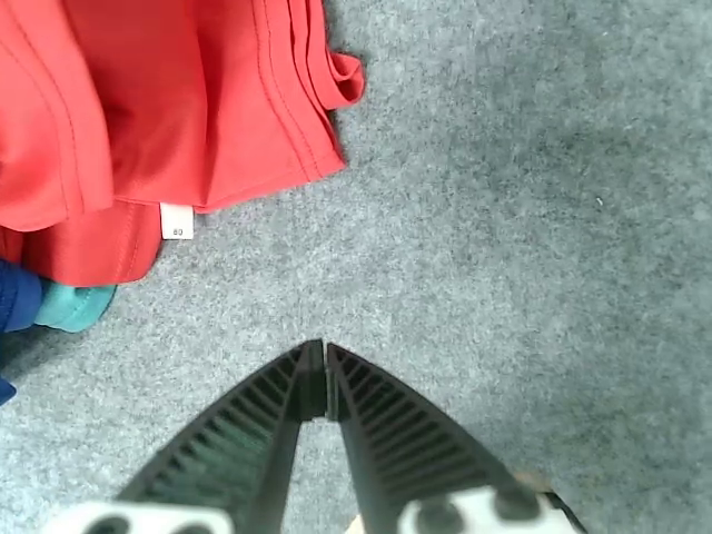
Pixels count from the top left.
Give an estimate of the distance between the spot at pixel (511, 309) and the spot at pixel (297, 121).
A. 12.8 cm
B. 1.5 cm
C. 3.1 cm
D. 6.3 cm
A
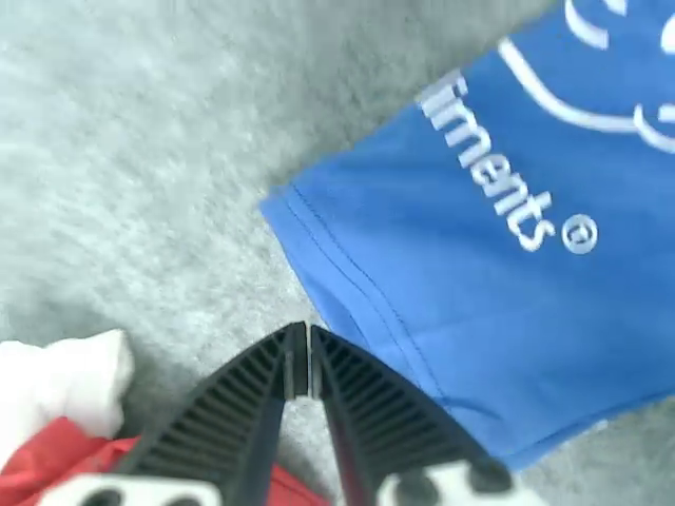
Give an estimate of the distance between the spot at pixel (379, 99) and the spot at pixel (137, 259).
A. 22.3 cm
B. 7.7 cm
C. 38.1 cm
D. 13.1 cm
D
